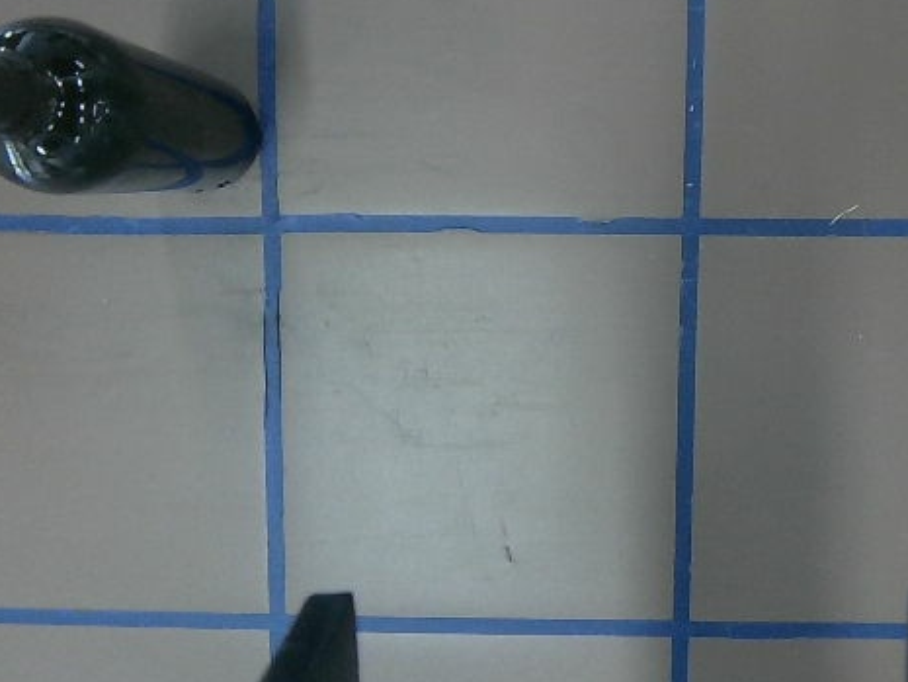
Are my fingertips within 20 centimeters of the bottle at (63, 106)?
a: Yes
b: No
b: No
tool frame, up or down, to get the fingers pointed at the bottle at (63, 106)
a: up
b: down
a: up
